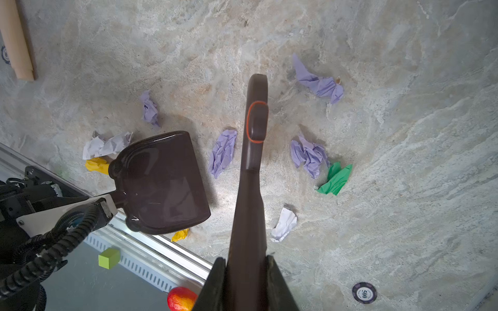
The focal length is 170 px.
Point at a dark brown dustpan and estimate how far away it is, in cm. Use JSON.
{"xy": [161, 182], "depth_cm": 32.7}
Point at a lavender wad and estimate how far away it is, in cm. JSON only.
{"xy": [310, 156], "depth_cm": 29.4}
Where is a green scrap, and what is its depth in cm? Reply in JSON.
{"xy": [335, 178], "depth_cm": 28.0}
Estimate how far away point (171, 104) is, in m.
0.347
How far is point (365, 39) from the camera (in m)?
0.261
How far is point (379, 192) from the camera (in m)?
0.290
